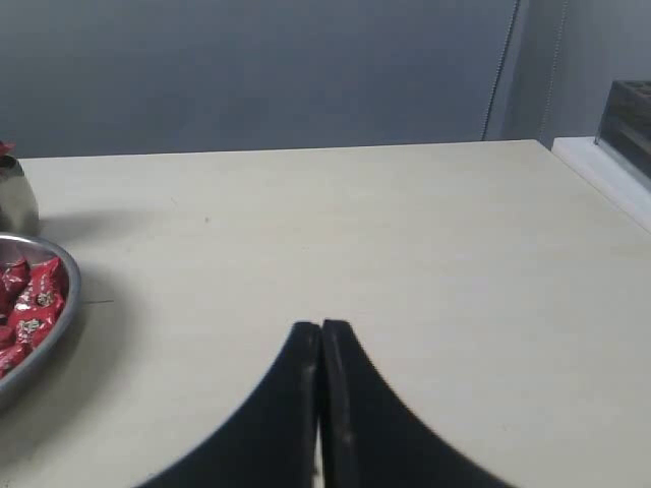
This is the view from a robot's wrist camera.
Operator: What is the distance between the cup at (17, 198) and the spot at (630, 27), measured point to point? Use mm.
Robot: 823
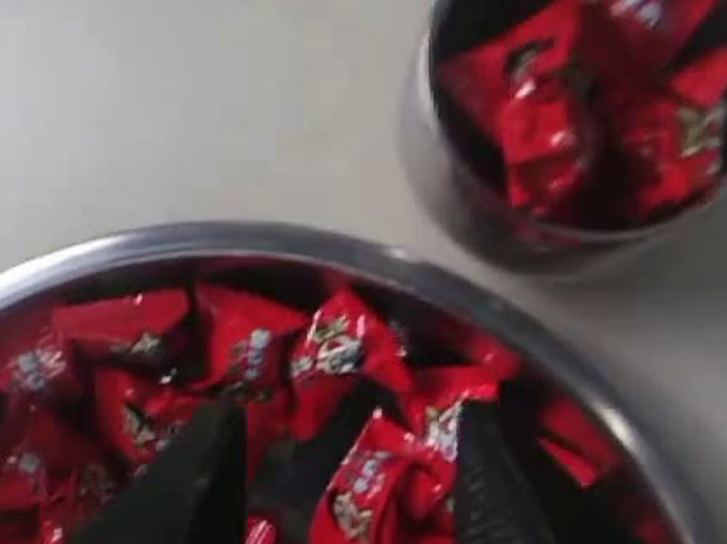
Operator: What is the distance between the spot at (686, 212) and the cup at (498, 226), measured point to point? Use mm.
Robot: 34
